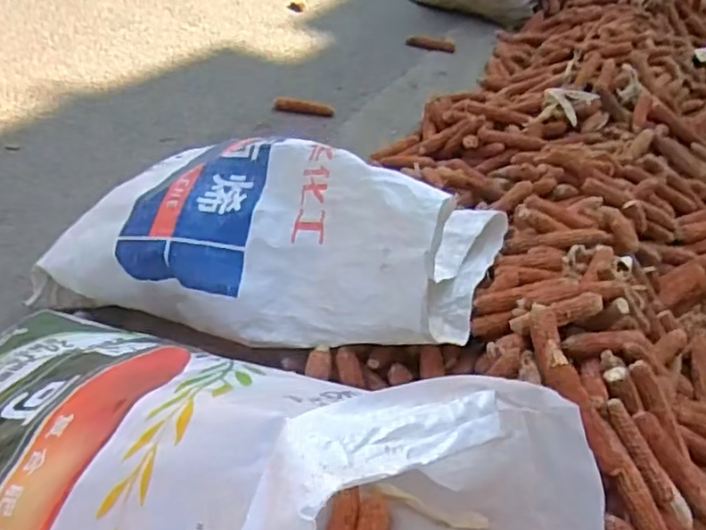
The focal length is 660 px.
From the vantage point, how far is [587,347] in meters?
0.871

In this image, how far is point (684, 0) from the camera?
2259mm

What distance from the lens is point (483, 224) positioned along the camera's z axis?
1062mm

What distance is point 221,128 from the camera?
64.56 inches

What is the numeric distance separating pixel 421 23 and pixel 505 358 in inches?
71.09

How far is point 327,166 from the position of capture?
35.67 inches

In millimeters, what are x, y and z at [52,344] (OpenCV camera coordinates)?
(-363, 96, 801)

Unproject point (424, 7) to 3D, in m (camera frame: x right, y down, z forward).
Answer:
(0.263, -0.943, 2.434)

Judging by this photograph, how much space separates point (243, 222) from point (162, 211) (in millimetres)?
125

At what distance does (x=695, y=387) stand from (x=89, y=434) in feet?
2.953

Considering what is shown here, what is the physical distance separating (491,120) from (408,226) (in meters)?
0.899

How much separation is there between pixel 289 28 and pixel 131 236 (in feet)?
4.524

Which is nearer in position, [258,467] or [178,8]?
[258,467]

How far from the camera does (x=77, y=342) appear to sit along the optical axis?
0.809 meters

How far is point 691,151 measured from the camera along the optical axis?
1521 mm

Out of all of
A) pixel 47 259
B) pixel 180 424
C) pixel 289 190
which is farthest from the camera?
pixel 47 259

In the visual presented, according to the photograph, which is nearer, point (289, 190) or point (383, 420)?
point (383, 420)

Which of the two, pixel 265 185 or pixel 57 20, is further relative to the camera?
pixel 57 20

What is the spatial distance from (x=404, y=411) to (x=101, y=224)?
729 mm

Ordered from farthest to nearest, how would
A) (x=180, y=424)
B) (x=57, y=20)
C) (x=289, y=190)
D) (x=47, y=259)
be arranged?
(x=57, y=20) > (x=47, y=259) > (x=289, y=190) > (x=180, y=424)

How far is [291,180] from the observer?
944mm

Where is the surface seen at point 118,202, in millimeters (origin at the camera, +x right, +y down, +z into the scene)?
(-382, -102, 1080)

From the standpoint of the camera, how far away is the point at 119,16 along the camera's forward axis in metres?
2.025
